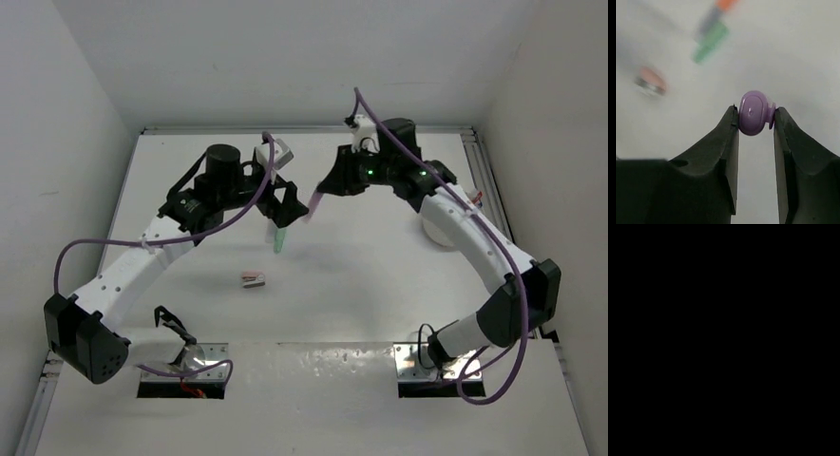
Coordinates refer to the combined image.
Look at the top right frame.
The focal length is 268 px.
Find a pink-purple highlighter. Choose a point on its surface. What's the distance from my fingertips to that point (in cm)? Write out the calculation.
Where the fingertips would meet: pixel (756, 112), depth: about 14.9 cm
Pink-purple highlighter: pixel (756, 113), depth: about 15.2 cm
Forward = object depth - fingertip depth = 15.2 - 14.9 = 0.3 cm
Right of the fingertips: about -0.1 cm
Down from the fingertips: about 0.1 cm
Straight-line distance = sqrt(forward^2 + right^2 + down^2) = sqrt(0.3^2 + (-0.1)^2 + 0.1^2) = 0.3 cm
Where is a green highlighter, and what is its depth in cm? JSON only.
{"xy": [710, 40], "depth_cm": 47.2}
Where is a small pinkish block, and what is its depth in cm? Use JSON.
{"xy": [650, 80], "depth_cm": 48.6}
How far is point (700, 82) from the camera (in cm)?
47.8
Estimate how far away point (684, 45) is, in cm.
49.8
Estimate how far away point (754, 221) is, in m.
0.419
